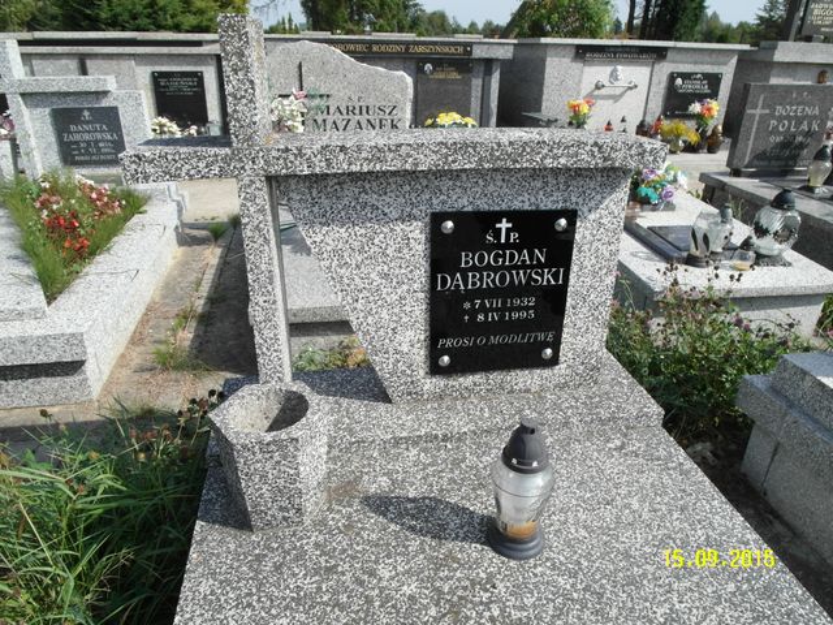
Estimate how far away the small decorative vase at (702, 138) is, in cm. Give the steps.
Edge pixels: (702, 124), (701, 151)
Physical span ≈ 31.2 cm
Span in pixels = √((702 - 701)² + (151 - 124)²) = 27 px
Focal length ≈ 580 px
Depth = focal length · physical span / span in pixels = 580 · 31.2 / 27 = 670.2 cm
